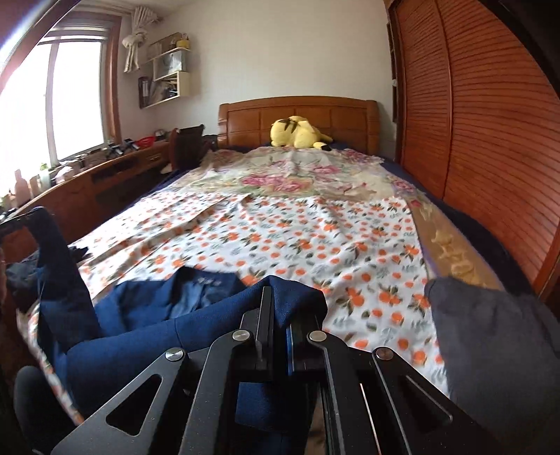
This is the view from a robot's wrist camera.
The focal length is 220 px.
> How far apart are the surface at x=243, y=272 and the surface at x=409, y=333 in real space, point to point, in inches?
about 14.2 inches
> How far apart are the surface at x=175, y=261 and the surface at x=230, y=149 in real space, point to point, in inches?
about 59.7 inches
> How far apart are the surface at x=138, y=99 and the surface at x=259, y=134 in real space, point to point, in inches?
about 55.5 inches
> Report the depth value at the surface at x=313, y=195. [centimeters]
about 86.5 centimeters
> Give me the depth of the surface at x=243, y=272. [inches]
about 18.8 inches
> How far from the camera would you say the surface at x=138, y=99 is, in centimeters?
about 151.2 centimeters
